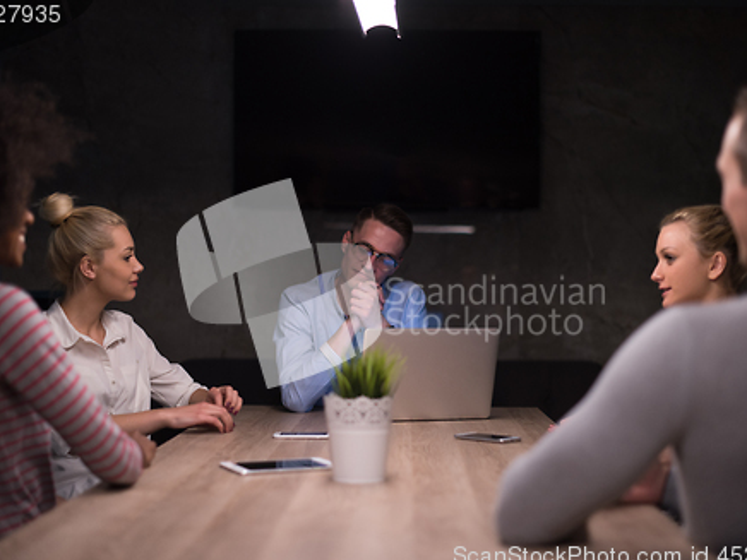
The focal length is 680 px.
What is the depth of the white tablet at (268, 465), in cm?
130.6
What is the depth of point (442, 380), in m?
1.911
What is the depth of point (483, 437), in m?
1.659
